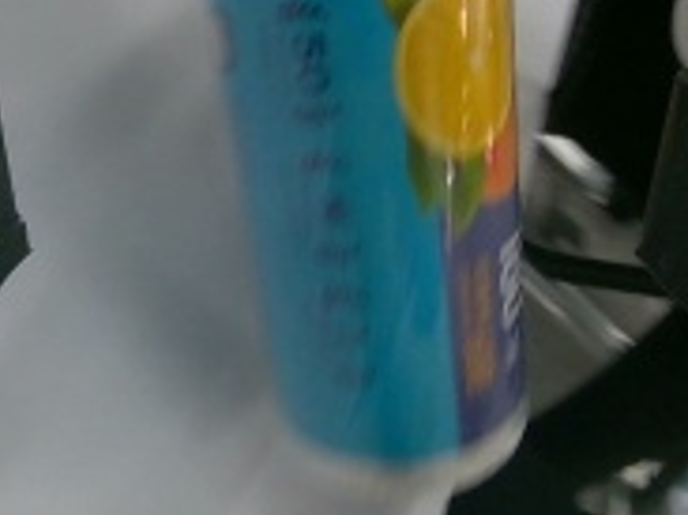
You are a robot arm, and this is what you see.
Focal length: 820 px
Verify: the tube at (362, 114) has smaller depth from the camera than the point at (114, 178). yes
